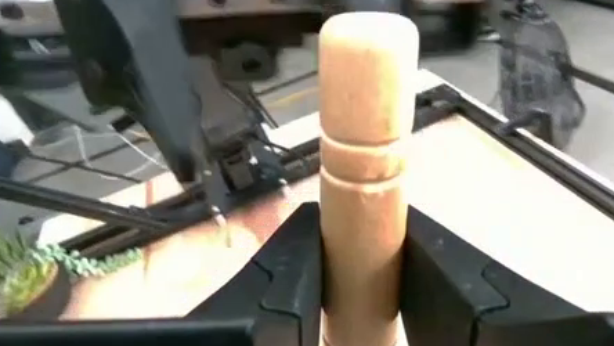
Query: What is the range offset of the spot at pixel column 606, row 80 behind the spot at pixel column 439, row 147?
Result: 1424 mm
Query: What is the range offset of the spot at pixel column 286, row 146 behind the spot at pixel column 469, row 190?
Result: 187 mm
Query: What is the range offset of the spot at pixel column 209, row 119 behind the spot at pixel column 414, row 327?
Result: 527 mm
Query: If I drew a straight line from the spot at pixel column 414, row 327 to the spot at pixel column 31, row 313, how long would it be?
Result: 622 mm
